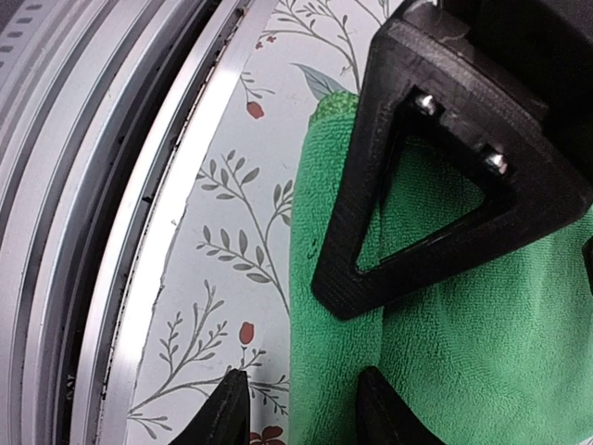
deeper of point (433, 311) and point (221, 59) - Point (221, 59)
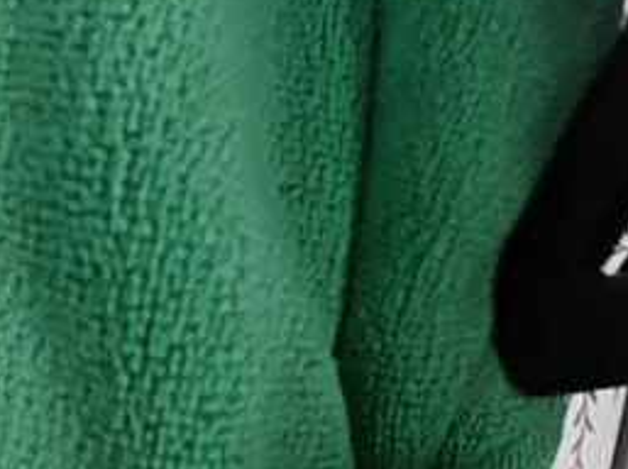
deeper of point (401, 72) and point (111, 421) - Point (401, 72)
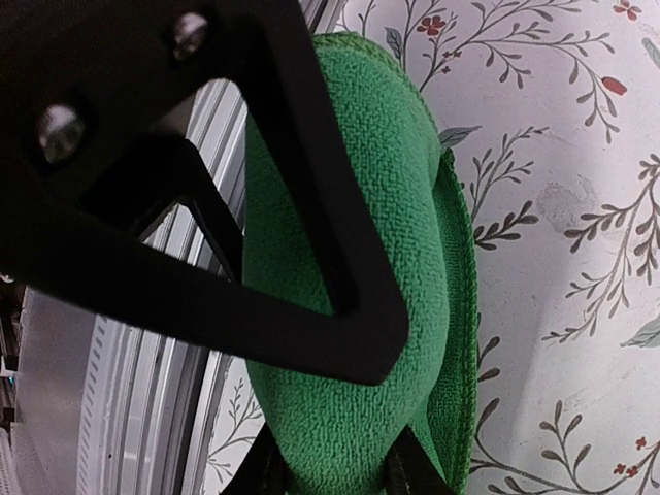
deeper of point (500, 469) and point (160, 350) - Point (160, 350)
